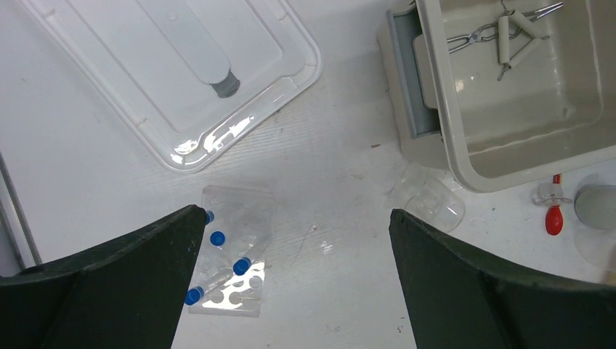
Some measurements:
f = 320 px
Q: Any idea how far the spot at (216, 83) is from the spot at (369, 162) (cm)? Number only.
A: 20.0
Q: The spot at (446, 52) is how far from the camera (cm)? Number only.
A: 23.3
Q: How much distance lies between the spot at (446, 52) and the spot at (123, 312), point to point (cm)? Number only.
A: 25.0
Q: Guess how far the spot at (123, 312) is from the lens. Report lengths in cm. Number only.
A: 8.6
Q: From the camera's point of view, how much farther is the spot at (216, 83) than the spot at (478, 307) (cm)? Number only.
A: 27.5
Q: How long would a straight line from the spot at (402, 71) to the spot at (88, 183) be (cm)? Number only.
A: 33.7
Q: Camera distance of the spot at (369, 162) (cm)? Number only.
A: 38.4
